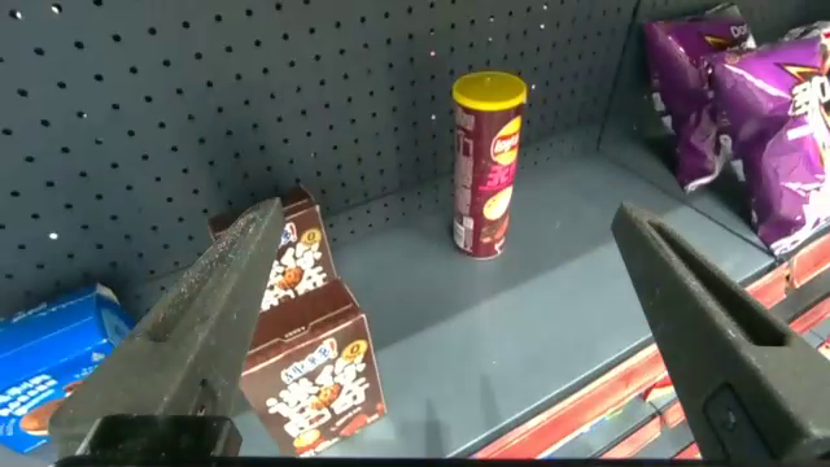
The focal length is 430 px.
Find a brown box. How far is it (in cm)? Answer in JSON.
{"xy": [309, 384], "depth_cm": 28.6}
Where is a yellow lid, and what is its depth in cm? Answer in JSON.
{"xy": [490, 91], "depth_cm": 39.8}
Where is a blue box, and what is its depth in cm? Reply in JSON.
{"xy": [61, 336], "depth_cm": 35.1}
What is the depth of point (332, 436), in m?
0.35
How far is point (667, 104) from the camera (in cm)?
60.3
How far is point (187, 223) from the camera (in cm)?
43.1
